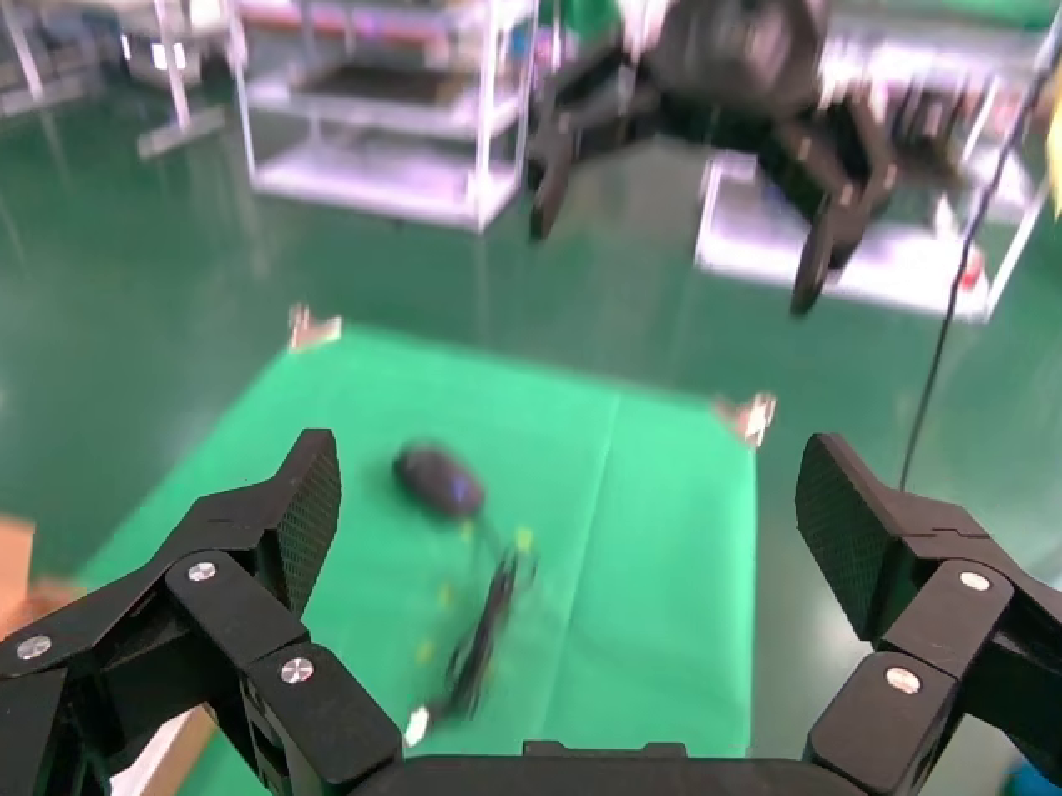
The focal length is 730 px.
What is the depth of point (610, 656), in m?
0.56
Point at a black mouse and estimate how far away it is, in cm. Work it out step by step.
Pixel: (439, 478)
Edge pixels: (404, 447), (474, 518)
Size in pixels = sqrt((474 - 404)^2 + (518 - 447)^2) = 100 px
Actual size: about 9.4 cm
Depth = focal length * actual size / size in pixels = 730 * 9.4 / 100 = 68.6 cm
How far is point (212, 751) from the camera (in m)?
0.50
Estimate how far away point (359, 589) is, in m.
0.59
